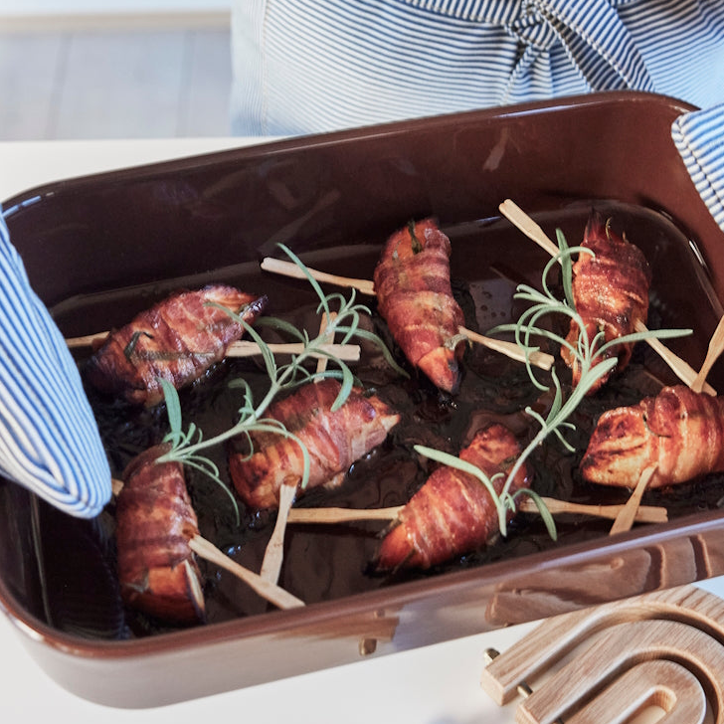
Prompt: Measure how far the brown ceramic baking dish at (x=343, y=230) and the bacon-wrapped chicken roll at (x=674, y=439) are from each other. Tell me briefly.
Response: I'd say 183 millimeters.

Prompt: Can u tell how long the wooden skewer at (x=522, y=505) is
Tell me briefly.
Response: Approximately 149 millimeters.

